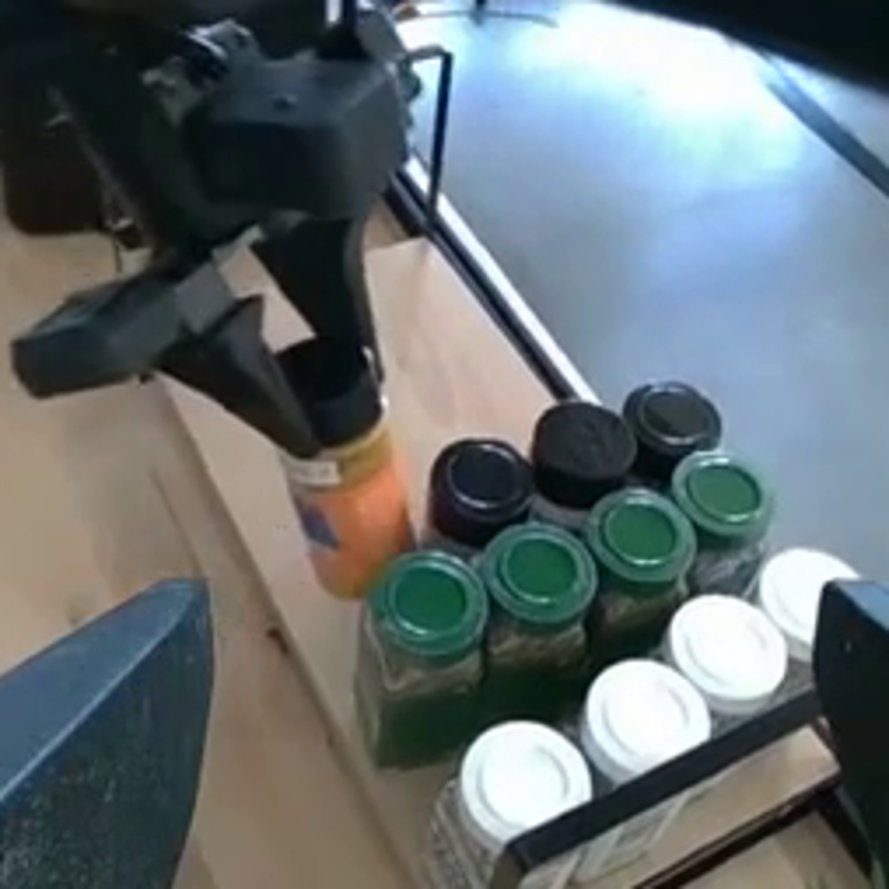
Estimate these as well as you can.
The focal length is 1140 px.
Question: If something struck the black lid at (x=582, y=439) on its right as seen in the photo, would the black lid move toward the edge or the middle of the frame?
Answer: The middle

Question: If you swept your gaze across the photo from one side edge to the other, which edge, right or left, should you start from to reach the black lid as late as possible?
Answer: Left

